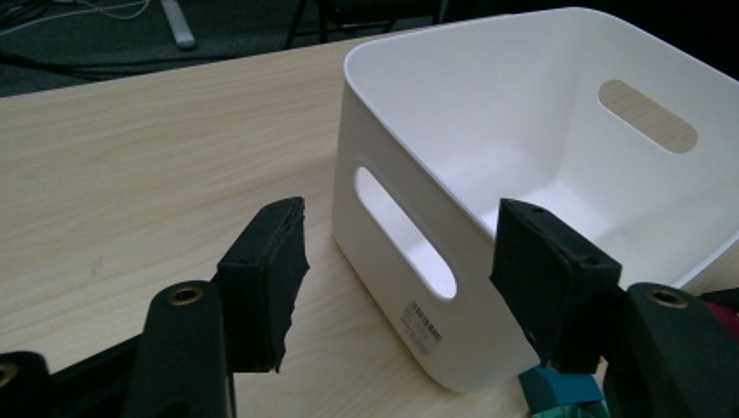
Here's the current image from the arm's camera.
The spot at pixel x=396, y=373 is at a depth of 0.24 m.
The depth at the spot at pixel x=112, y=54 is 1.44 m.
Of the two, the spot at pixel x=239, y=223 and the spot at pixel x=333, y=128, the one nearest the camera is the spot at pixel x=239, y=223.
